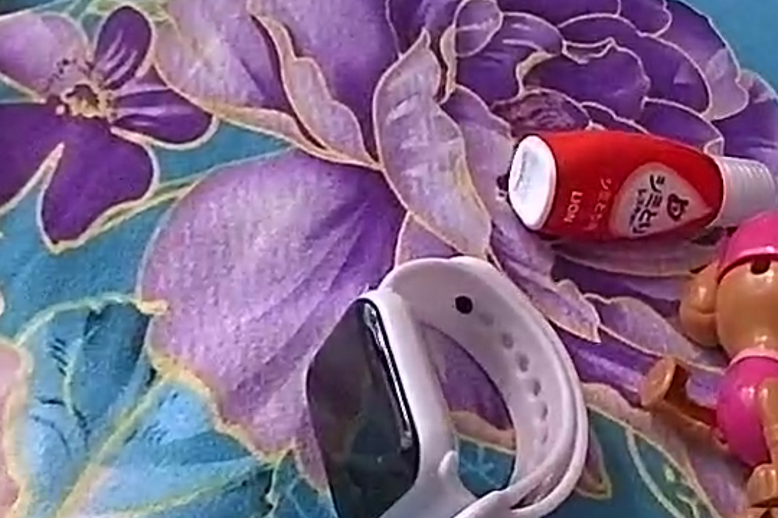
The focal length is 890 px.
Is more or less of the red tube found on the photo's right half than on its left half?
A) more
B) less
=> A
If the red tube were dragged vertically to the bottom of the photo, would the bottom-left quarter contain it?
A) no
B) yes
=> A
